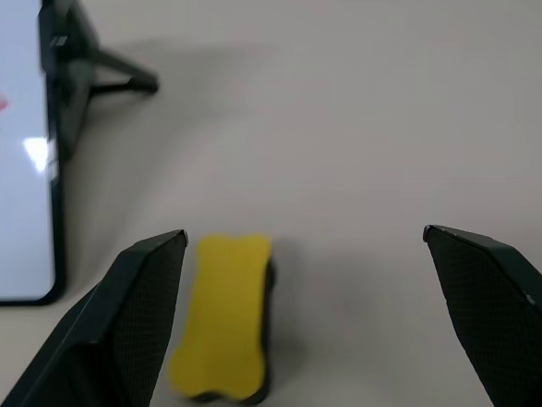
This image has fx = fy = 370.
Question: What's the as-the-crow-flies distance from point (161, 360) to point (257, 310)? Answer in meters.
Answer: Looks like 0.062 m.

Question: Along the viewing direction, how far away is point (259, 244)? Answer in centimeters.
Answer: 15.1 cm or so.

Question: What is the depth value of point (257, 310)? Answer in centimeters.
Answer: Depth: 13.9 cm.

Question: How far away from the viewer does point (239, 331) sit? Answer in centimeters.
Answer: Depth: 13.6 cm.

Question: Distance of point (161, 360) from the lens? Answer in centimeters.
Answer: Depth: 8.1 cm.

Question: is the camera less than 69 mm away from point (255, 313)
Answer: nope

